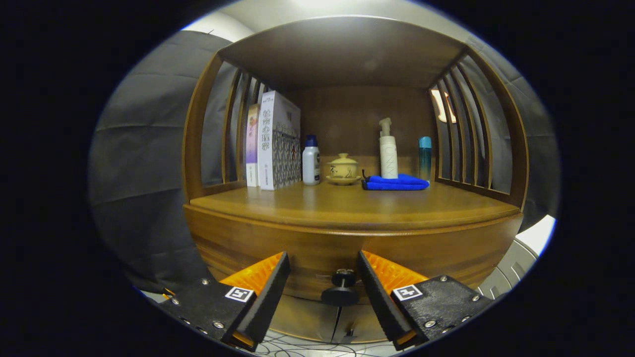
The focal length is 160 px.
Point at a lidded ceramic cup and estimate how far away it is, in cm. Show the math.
Pixel: (343, 169)
Edge pixels: (329, 169), (357, 169)
Apparent size = 357 − 329 = 28 px
Real size ≈ 6.6 cm
Depth = focal length × real size ÷ apparent size = 160 × 6.6 ÷ 28 = 37.7 cm
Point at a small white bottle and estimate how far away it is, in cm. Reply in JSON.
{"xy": [310, 161], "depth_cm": 37.2}
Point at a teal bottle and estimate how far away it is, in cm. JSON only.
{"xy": [425, 157], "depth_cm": 34.9}
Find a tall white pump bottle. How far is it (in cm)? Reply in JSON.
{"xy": [388, 149], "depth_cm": 37.5}
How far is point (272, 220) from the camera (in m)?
0.167
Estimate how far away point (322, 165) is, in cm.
49.4
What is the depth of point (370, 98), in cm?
43.5
